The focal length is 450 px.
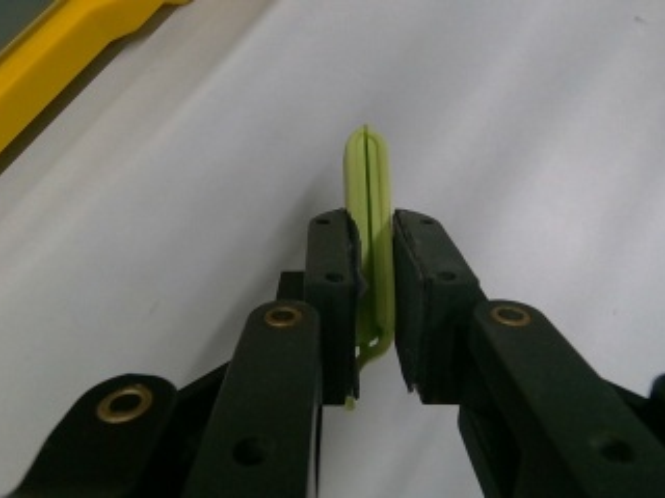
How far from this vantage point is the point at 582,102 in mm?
160

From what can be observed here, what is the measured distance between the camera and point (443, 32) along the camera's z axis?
0.170 m

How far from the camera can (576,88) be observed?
161 millimetres

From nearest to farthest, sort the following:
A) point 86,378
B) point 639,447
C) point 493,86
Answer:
point 639,447 < point 86,378 < point 493,86

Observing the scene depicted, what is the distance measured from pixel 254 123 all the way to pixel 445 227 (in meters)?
0.077

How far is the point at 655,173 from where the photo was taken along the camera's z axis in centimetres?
15.1

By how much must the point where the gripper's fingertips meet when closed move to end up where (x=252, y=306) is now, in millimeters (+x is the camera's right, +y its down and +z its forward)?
(-37, 16, 33)

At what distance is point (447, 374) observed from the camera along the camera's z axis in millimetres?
81

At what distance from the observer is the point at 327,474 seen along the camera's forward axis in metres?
0.129

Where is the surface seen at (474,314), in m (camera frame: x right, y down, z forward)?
(0.023, 0.011, 0.074)

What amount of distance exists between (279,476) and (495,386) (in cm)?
3.3

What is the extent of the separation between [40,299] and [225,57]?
0.107 m

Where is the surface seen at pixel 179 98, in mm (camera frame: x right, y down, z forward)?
(-56, -55, 166)

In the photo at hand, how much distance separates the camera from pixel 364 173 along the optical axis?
0.317ft

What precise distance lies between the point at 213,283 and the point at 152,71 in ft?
0.283

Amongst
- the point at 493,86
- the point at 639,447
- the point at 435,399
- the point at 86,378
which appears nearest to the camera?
the point at 639,447

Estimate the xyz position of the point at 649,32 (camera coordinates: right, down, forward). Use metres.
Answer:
(0.120, -0.082, 0.167)

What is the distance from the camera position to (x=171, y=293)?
14.6 centimetres

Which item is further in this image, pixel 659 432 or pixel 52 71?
pixel 52 71

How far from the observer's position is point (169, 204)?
0.155m

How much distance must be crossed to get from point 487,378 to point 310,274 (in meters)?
0.033

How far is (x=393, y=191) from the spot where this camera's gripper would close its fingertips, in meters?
0.048

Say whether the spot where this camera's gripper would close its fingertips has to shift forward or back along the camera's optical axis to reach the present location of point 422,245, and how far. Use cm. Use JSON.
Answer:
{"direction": "back", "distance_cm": 2.3}

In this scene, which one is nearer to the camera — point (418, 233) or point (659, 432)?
point (659, 432)

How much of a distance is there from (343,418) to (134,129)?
12.3 cm

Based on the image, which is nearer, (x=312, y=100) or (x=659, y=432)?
(x=659, y=432)

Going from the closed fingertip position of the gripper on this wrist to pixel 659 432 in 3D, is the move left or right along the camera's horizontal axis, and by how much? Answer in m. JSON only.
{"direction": "right", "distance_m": 0.032}
